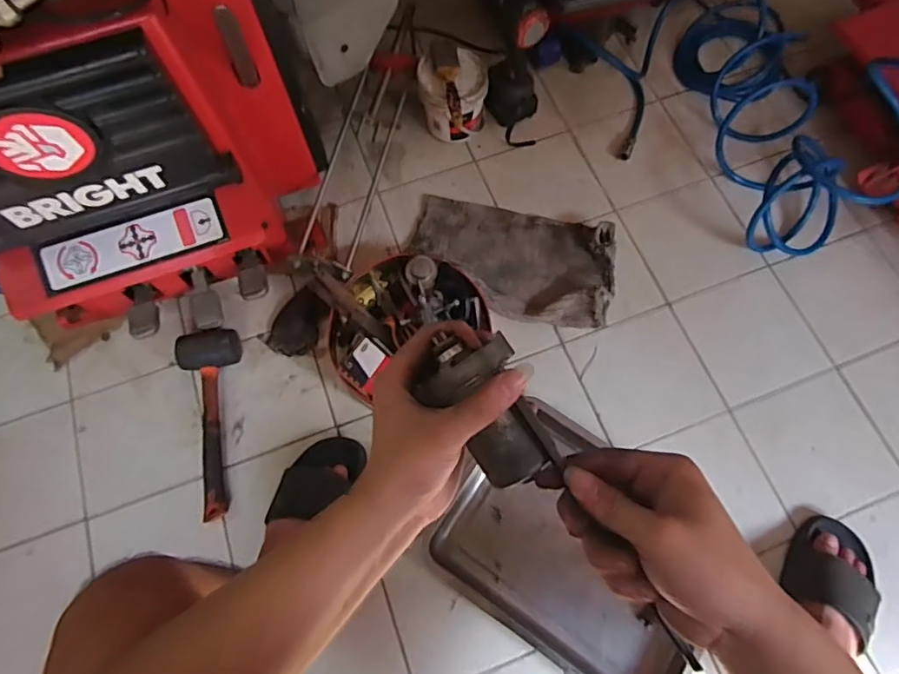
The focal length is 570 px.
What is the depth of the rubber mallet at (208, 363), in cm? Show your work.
Edge pixels: (196, 331), (227, 512)
Actual size: about 28.8 cm
Size in the image = sqrt((227 - 196)^2 + (512 - 331)^2) = 184 px
Distance = focal length * actual size / size in the image = 570 * 28.8 / 184 = 89.2 cm
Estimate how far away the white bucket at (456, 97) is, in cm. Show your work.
Edge pixels: (450, 41), (450, 142)
Actual size: about 18.6 cm
Size in the image = 142 - 41 = 101 px
Distance = focal length * actual size / size in the image = 570 * 18.6 / 101 = 105.0 cm
